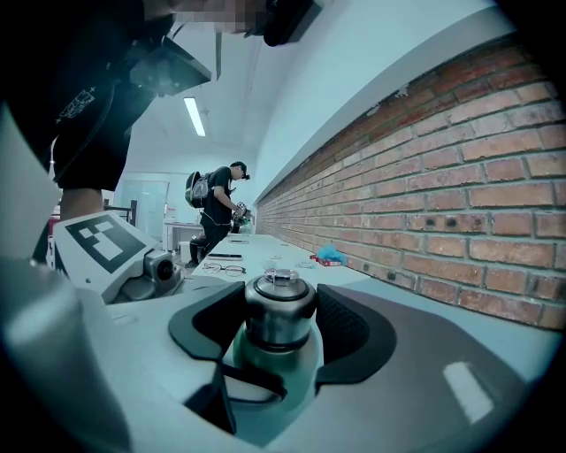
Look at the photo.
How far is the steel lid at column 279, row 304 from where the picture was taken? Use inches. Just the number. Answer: 3.1
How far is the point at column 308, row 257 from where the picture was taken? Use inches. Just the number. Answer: 26.3
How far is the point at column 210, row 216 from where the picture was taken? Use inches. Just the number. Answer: 45.5
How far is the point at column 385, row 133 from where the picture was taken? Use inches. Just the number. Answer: 14.2
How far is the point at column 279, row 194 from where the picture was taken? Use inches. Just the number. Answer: 65.3
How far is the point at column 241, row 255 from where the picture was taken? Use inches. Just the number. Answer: 24.9
